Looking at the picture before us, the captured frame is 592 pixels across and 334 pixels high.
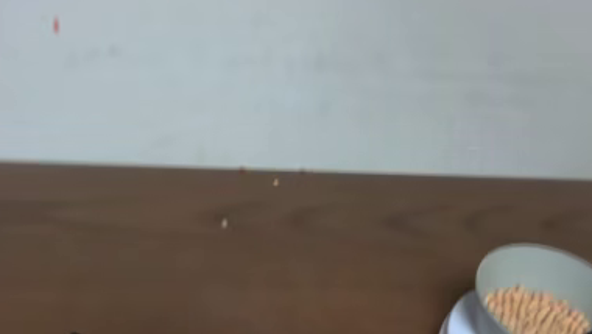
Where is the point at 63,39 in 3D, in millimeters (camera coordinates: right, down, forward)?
(-242, -132, 559)

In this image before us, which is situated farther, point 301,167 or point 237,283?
point 301,167

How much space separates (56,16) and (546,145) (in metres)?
0.60

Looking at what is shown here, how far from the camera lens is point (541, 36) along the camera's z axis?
0.57 meters

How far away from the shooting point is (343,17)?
0.56 metres

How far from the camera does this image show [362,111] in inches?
24.15

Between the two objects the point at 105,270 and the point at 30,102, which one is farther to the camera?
the point at 30,102

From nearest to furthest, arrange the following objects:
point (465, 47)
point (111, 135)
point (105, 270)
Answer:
point (105, 270) < point (465, 47) < point (111, 135)

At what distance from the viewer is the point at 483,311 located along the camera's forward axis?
35.2 cm

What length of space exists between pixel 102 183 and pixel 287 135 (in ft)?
0.73

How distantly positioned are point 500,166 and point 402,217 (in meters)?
0.18

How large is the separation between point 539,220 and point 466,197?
0.303 feet

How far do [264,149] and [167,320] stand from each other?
10.28 inches

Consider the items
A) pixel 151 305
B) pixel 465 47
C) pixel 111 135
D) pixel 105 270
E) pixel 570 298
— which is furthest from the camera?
pixel 111 135

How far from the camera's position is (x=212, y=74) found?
0.58 metres

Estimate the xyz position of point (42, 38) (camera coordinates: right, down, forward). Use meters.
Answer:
(-0.262, -0.133, 0.558)

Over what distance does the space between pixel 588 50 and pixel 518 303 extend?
0.35 m

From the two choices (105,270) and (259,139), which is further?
(259,139)

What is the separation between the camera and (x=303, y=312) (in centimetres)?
44.8

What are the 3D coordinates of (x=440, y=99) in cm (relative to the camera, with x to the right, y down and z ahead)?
(17.7, -8.3, 61.0)

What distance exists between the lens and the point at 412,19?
1.838 feet

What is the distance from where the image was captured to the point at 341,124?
0.62 metres

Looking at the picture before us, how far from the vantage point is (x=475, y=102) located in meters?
0.61
